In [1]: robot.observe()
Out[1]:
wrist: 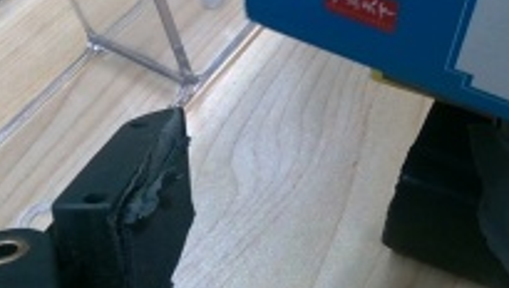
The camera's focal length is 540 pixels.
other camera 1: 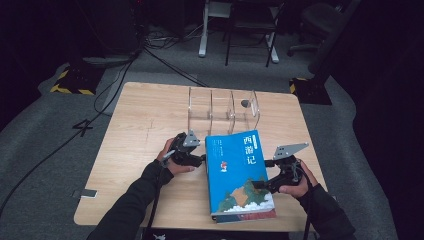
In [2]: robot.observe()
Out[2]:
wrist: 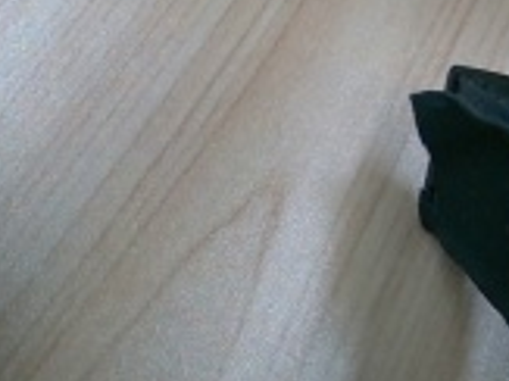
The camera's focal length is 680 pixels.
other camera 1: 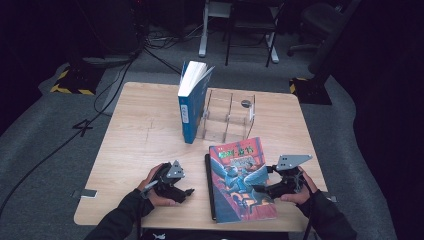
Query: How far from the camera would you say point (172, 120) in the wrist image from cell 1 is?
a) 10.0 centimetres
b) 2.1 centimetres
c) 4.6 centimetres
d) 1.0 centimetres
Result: a)
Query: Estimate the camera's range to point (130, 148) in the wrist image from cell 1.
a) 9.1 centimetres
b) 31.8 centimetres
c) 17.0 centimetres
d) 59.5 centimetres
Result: a)
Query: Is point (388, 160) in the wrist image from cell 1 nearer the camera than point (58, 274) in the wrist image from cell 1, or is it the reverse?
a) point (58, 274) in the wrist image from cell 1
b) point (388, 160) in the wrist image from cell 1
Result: a)
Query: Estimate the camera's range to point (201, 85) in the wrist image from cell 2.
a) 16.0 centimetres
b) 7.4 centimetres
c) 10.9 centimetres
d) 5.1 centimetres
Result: c)
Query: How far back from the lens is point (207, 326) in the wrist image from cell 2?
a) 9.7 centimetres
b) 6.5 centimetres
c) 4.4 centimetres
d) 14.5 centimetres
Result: a)
